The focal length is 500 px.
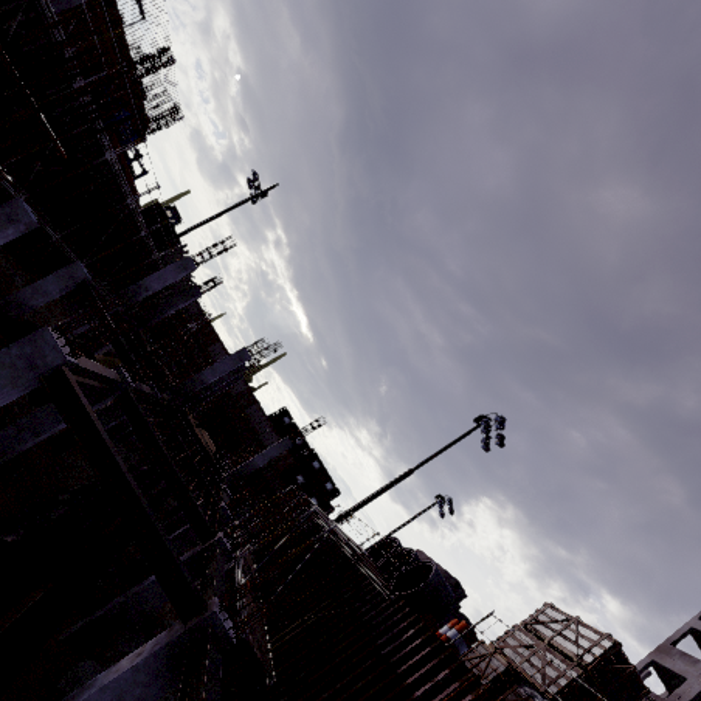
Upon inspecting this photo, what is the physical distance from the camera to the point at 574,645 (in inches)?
421

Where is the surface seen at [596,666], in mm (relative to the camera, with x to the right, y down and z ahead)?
(4667, 6172, 10034)

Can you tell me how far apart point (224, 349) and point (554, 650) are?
47003 mm

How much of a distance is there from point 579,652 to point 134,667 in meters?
8.73

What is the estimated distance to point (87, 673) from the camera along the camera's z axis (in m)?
9.10

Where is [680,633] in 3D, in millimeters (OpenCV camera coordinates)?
(23981, 21170, 39164)

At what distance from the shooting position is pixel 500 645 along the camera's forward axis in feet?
38.2

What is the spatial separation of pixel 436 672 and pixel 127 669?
6.77m

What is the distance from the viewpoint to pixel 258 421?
53492 millimetres

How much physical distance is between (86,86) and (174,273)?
67.6 feet

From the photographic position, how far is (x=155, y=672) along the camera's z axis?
6758mm

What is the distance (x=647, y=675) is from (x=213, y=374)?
244 feet

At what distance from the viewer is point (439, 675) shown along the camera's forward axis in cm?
1032

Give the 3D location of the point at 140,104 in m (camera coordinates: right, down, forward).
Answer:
(-12.09, -13.82, 27.39)

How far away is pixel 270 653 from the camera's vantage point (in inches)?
570

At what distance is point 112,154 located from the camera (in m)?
18.7

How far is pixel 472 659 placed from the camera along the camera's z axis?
11.6 meters
